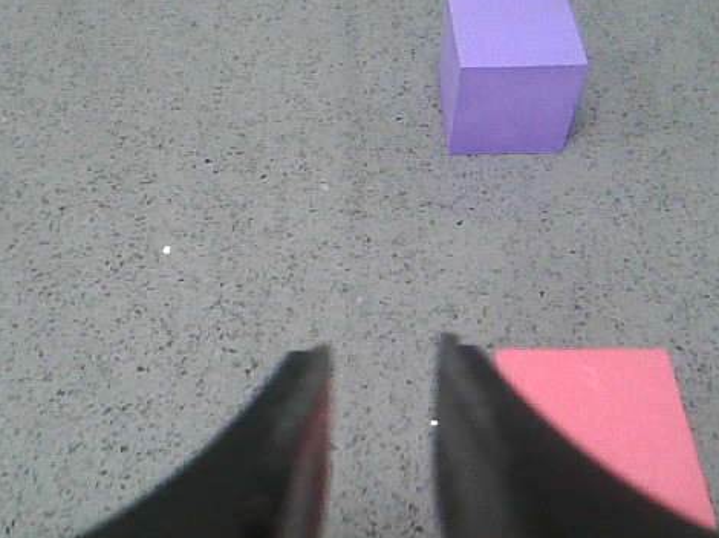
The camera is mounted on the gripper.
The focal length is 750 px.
Measured from the camera, pixel (372, 424) is 31.1 cm away.
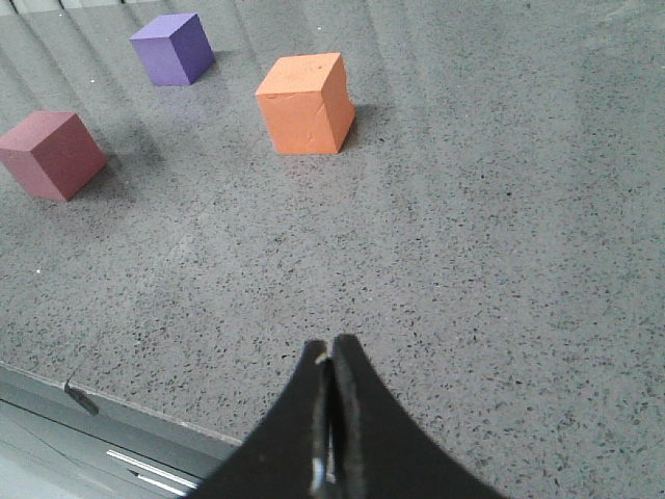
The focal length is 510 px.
Measured from the camera, pixel (461, 211) is 35.8 cm away.
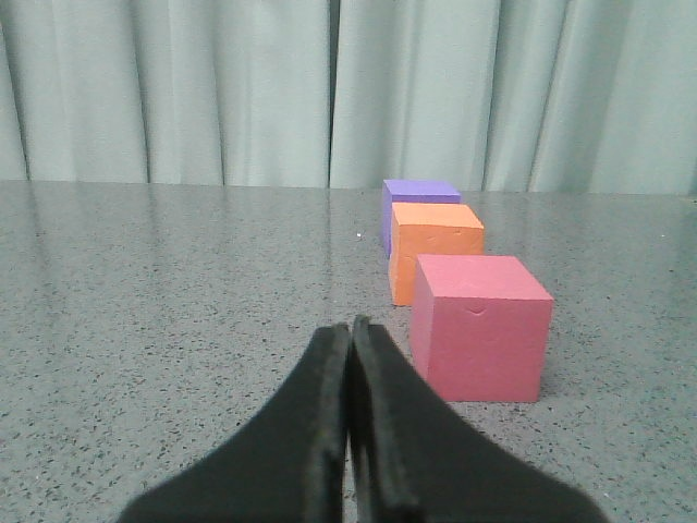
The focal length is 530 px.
Measured from the camera, pixel (633, 493) is 22.6 cm away.
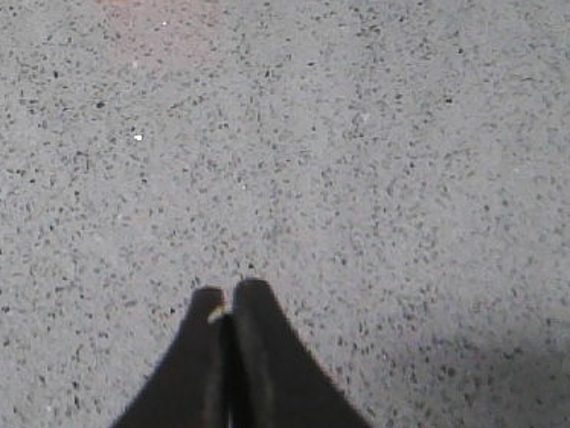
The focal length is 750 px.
Measured from the camera, pixel (419, 34) is 33.3 cm away.
